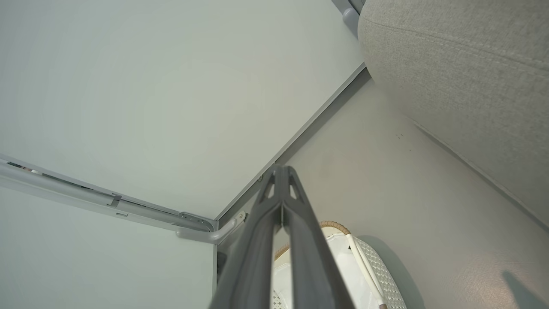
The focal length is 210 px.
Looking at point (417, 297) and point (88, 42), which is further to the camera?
point (88, 42)

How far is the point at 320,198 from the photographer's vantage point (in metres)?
0.662

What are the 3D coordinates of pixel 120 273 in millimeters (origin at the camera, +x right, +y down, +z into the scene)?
(-453, 354, 606)

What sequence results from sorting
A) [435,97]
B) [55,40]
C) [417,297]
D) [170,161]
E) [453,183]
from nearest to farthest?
1. [435,97]
2. [417,297]
3. [453,183]
4. [55,40]
5. [170,161]

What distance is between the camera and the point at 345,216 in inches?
22.38

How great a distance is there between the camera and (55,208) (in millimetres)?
610

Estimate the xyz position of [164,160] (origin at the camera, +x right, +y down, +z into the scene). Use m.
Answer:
(-0.392, 0.023, 0.749)

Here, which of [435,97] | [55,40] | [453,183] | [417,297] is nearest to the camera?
[435,97]

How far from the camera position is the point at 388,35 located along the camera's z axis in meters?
0.279

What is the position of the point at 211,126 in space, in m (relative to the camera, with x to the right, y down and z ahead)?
(-0.209, -0.091, 0.703)

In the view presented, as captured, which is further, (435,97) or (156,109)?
(156,109)

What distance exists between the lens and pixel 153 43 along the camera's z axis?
1.752 ft

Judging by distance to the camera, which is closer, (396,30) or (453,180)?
(396,30)

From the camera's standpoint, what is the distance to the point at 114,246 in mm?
641

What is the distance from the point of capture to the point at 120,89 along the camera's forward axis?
58.3cm

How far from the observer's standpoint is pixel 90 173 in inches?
28.52

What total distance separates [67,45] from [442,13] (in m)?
0.755

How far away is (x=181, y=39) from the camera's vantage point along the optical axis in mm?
540

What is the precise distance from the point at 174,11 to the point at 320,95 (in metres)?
0.471

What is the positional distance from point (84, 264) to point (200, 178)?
0.414 metres

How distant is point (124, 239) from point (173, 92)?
19.75 inches

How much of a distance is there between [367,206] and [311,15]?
0.525 m

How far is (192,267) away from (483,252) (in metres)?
0.813
